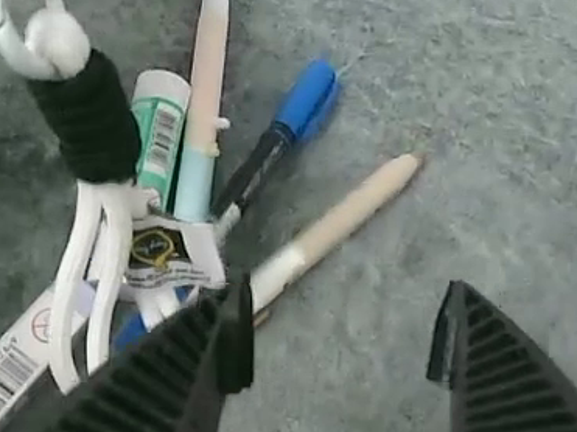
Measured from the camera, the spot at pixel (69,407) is 9.4 centimeters away.
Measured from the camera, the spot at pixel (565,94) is 33.5 centimeters away.
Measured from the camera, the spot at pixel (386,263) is 27.8 centimeters away.
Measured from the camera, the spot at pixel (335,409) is 25.0 centimeters away.
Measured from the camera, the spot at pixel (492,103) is 32.8 centimeters away.
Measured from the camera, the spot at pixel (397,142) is 30.9 centimeters away.
